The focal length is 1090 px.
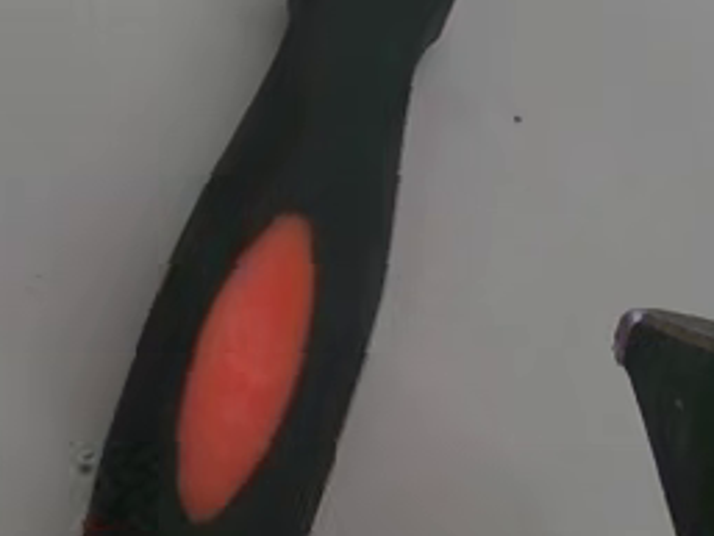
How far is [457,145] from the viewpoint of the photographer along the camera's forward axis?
0.145m

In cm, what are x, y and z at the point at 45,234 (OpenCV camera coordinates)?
(-3.9, -0.4, 13.2)

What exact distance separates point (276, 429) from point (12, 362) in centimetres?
3.5

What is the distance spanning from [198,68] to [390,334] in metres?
0.043

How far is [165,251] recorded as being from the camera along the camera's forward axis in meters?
0.134

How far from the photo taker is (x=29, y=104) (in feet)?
0.452

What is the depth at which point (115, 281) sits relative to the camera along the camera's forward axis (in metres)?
0.132

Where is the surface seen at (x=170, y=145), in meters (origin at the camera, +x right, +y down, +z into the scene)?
(-0.024, -0.016, 0.139)

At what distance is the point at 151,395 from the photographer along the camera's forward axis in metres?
0.116

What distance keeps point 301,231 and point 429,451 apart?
0.099 feet

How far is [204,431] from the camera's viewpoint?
0.113 meters

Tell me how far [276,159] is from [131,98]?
27 mm

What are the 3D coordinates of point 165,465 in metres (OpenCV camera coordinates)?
(-0.020, 0.021, 0.112)

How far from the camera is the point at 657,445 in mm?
98

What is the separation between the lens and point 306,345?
0.118 m

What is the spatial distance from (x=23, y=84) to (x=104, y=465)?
0.053 m

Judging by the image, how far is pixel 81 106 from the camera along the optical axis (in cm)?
13.9
